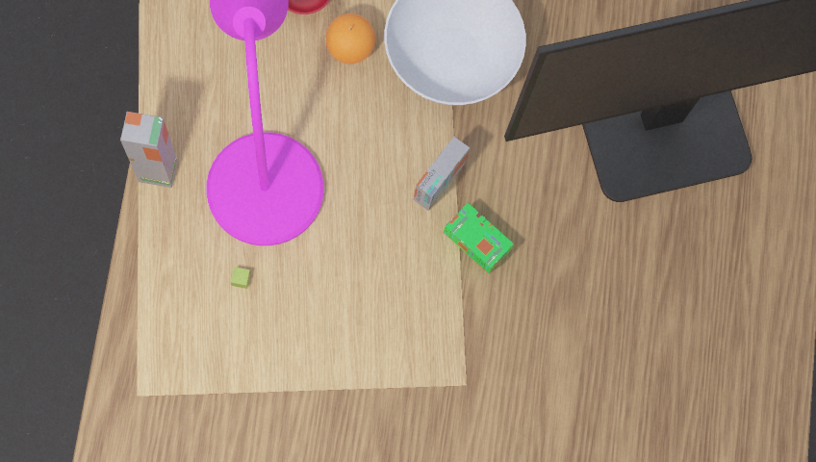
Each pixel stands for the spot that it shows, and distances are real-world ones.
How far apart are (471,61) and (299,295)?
0.414m

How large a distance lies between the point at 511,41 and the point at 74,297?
100.8 centimetres

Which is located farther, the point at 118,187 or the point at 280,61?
the point at 118,187

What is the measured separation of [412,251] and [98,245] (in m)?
0.855

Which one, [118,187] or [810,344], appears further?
[118,187]

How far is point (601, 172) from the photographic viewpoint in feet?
6.635

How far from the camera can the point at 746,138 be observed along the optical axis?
204.8cm

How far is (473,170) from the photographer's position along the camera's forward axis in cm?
202.3

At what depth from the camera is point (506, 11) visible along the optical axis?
203.7 centimetres

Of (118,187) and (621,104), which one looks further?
(118,187)

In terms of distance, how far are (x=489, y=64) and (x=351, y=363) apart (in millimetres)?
465

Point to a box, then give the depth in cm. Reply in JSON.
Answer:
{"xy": [441, 173], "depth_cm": 194.0}

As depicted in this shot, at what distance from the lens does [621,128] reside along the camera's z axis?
2040mm

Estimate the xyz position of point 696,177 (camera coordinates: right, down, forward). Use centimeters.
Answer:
(40.1, -7.4, 202.8)

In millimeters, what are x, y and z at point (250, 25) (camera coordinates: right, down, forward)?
(-190, -248, 1757)

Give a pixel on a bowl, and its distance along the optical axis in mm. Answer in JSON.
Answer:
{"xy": [455, 47], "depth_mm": 2061}

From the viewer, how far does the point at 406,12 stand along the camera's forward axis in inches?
80.36

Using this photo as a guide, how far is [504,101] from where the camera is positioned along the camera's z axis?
2.051 metres

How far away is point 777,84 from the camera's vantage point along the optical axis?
2081mm
